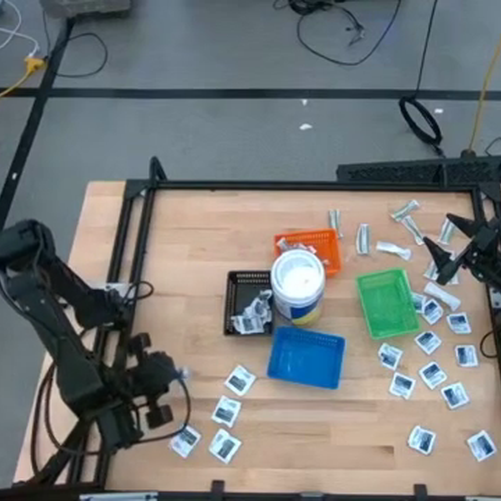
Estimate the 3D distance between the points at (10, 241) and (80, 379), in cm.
23.7
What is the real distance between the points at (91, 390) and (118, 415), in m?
0.081
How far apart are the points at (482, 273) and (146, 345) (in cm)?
68.3
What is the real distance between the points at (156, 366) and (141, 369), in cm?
3.0
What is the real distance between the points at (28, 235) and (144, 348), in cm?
29.9
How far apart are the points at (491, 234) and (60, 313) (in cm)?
76.7
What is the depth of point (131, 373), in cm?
80.5
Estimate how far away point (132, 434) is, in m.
0.738
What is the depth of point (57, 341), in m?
0.672
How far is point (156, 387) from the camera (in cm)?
80.8
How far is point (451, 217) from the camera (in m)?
0.964
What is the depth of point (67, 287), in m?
0.806
